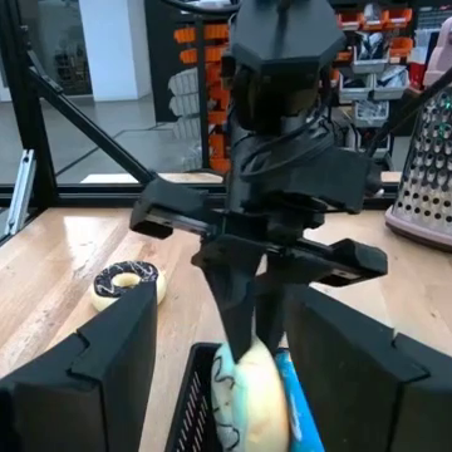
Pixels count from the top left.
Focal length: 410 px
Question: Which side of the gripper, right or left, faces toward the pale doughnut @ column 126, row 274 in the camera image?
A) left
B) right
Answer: A

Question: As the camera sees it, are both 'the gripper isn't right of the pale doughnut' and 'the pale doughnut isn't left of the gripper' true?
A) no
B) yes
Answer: A

